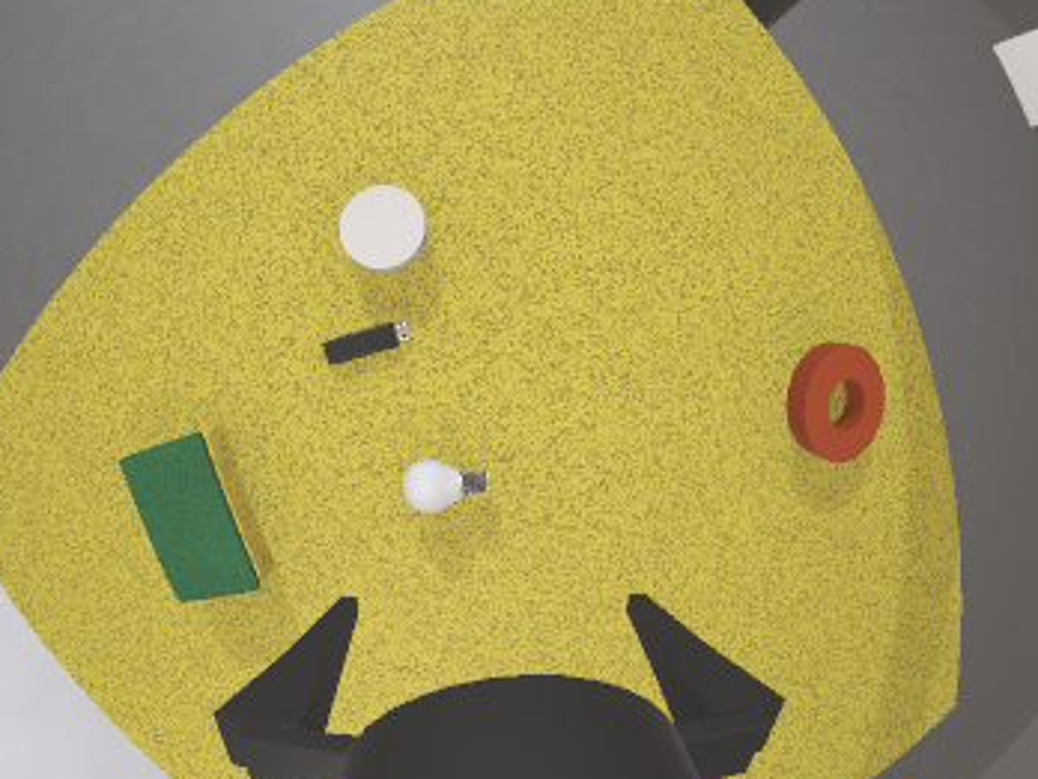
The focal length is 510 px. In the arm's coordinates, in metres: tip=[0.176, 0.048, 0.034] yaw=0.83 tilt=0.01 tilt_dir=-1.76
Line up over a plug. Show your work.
Plug: at (365, 341)
Where the gripper would land: (483, 491)
Offset right in the image: about -0.060 m
Offset up in the image: about 0.076 m
Image right, in the arm's axes = (cos(yaw), sin(yaw)) = (cos(0.83), sin(0.83)) = (0.675, 0.738)
Image up, in the arm's axes = (-sin(yaw), cos(yaw)) = (-0.738, 0.675)
Move = offset right * image right + offset up * image up = -0.060 * (0.675, 0.738) + 0.076 * (-0.738, 0.675) = (-0.097, 0.007) m
New position = tip + move = (0.176, 0.048) + (-0.097, 0.007) = (0.079, 0.055) m
Distance to move = sqrt((-0.097)^2 + 0.007^2) = 0.097 m
Lined up to begin with (within 0.02 m)? 0.097 >= 0.02, so no
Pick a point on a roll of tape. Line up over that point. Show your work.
Roll of tape: at (857, 404)
Where the gripper would land: (483, 491)
Offset right in the image: about 0.235 m
Offset up in the image: about 0.048 m
Image right, in the arm's axes = (cos(yaw), sin(yaw)) = (cos(0.83), sin(0.83)) = (0.675, 0.738)
Image up, in the arm's axes = (-sin(yaw), cos(yaw)) = (-0.738, 0.675)
Move = offset right * image right + offset up * image up = 0.235 * (0.675, 0.738) + 0.048 * (-0.738, 0.675) = (0.123, 0.206) m
New position = tip + move = (0.176, 0.048) + (0.123, 0.206) = (0.299, 0.254) m
Distance to move = sqrt(0.123^2 + 0.206^2) = 0.240 m
Lined up to begin with (within 0.02 m)? 0.240 >= 0.02, so no
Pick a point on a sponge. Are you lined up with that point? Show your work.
Sponge: at (198, 514)
Where the gripper would land: (483, 491)
Offset right in the image: about -0.153 m
Offset up in the image: about -0.010 m
Image right, in the arm's axes = (cos(yaw), sin(yaw)) = (cos(0.83), sin(0.83)) = (0.675, 0.738)
Image up, in the arm's axes = (-sin(yaw), cos(yaw)) = (-0.738, 0.675)
Move = offset right * image right + offset up * image up = -0.153 * (0.675, 0.738) + (-0.010) * (-0.738, 0.675) = (-0.096, -0.120) m
New position = tip + move = (0.176, 0.048) + (-0.096, -0.120) = (0.080, -0.072) m
Distance to move = sqrt((-0.096)^2 + (-0.120)^2) = 0.154 m
Lined up (within 0.02 m)? 0.154 >= 0.02, so no
